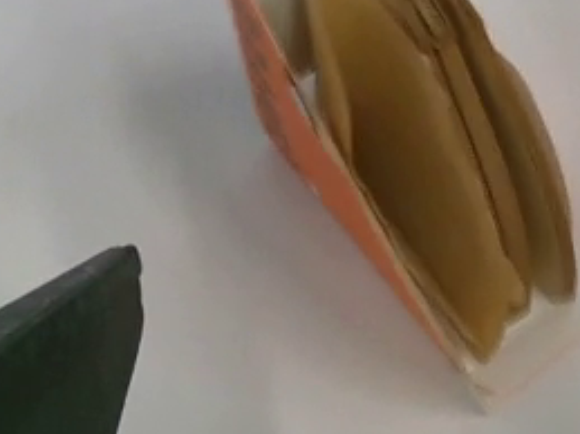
So how far away from us is point (426,32) in this picture, in meters? Leave out the unit.
0.257

From where this photo was taken, how far away is point (455,99), in meters? Leave out the unit.
0.266

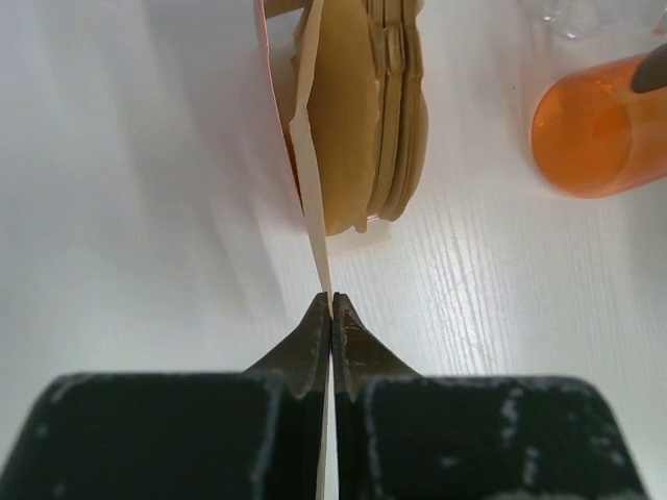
So how far away from us is point (149,164) in this picture, in meters? Leave out the unit.
0.249

From where this photo was taken, how far away is point (559,370), in meters? Leave out the unit.
0.301

